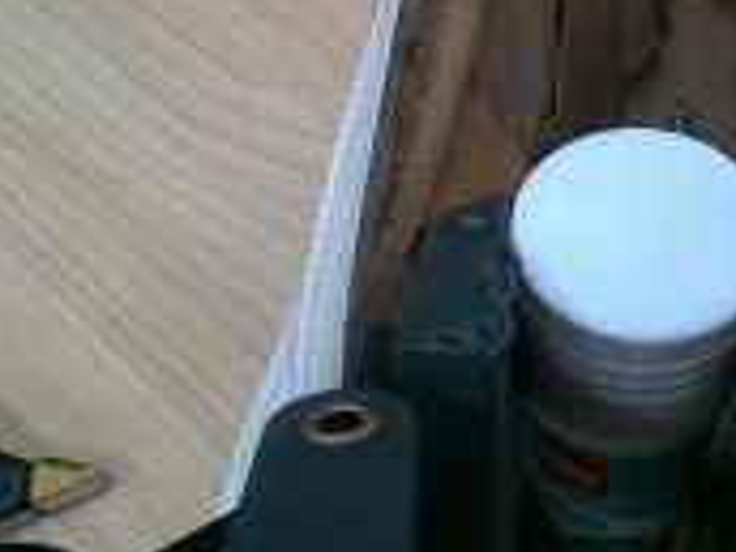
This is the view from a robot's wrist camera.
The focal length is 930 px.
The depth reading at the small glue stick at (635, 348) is 8 cm.
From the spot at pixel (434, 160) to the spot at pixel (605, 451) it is 5 cm.
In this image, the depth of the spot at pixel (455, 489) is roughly 8 cm.
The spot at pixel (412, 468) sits 7 cm from the camera.
